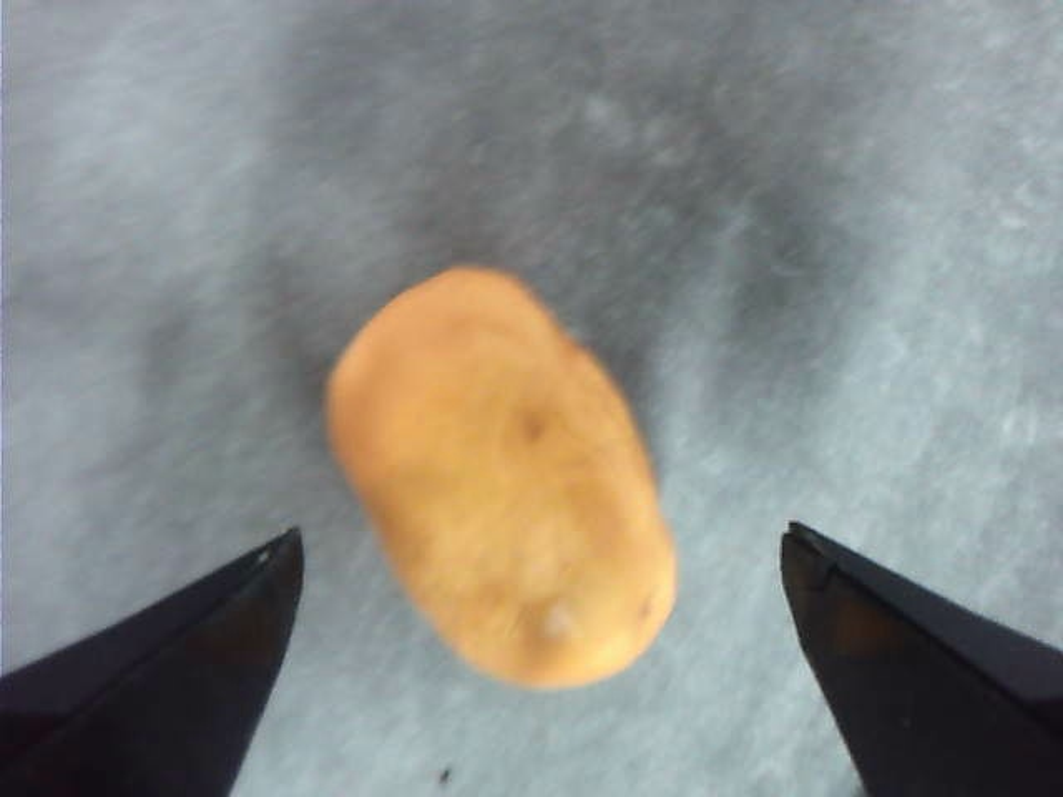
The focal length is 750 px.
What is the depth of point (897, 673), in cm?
10.0
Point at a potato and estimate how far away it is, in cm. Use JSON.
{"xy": [485, 440], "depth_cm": 13.6}
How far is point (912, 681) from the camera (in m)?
0.097
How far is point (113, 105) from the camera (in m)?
0.161
